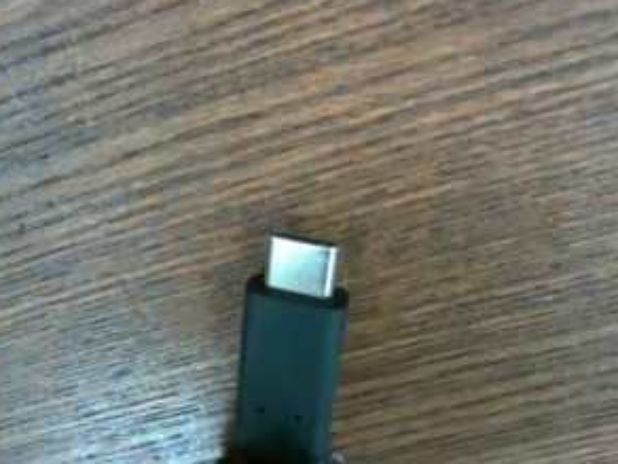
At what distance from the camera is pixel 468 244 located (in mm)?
82

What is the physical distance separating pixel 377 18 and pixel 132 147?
1.22 inches

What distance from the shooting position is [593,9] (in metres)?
0.072

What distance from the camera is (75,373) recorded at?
0.293 ft

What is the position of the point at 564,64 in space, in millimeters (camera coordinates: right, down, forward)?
(27, -18, 74)

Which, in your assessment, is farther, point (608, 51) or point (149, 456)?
point (149, 456)

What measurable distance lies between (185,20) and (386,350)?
1.81 inches

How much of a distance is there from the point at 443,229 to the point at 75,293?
1.81 inches

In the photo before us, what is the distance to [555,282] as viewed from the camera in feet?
0.272

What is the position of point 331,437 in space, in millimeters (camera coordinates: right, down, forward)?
(3, 27, 89)

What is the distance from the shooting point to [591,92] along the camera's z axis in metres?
0.075

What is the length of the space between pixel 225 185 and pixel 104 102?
0.017 meters

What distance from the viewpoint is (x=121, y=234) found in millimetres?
82

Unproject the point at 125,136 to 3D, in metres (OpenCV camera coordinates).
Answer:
(-0.021, -0.011, 0.078)

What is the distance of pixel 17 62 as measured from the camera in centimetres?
7.6

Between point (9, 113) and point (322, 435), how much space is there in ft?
0.179

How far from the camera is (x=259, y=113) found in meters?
0.077

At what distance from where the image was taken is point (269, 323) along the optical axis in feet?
0.271

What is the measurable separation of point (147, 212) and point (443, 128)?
3.6 centimetres
